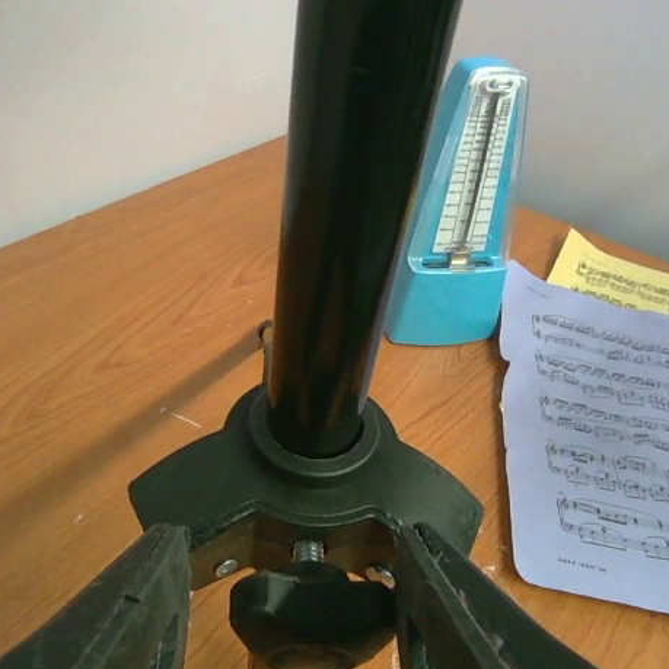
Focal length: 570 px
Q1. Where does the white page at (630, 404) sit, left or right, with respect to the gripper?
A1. Right.

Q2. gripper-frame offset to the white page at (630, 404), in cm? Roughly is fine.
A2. Right 25 cm, then down 14 cm, then forward 30 cm.

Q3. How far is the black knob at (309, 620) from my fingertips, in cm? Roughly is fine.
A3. 1 cm.

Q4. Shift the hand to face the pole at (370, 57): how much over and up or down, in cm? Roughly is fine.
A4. Right 1 cm, then up 7 cm.

